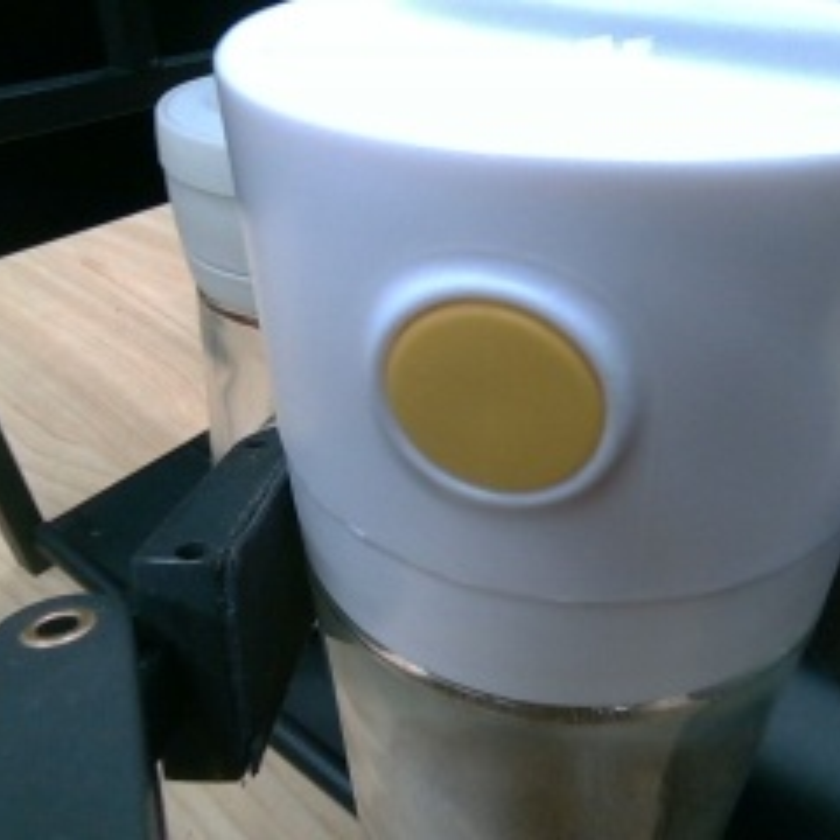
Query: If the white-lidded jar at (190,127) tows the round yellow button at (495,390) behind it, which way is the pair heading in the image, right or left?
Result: left
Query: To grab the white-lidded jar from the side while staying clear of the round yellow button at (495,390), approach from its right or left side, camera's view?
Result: left
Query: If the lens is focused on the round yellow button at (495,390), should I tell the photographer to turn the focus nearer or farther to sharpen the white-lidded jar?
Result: farther
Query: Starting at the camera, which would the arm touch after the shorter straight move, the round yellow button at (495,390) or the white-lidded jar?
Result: the round yellow button
